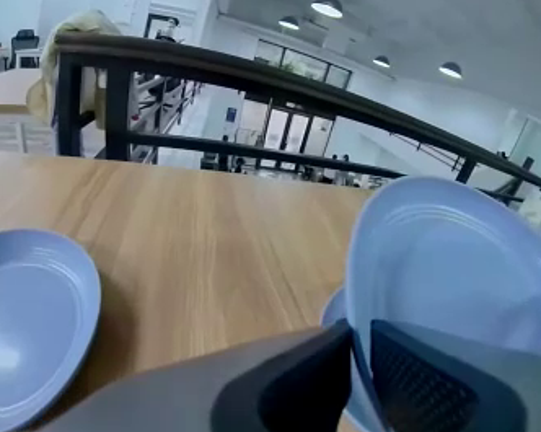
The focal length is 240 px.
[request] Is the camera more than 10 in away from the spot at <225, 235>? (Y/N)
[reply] Y.
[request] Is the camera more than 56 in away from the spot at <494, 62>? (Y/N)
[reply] Y.
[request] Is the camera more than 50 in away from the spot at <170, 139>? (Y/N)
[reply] N.
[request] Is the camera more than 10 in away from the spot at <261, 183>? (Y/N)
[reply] Y.
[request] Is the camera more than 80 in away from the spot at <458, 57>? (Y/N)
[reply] Y.
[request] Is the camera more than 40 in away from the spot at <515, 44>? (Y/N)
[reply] Y.
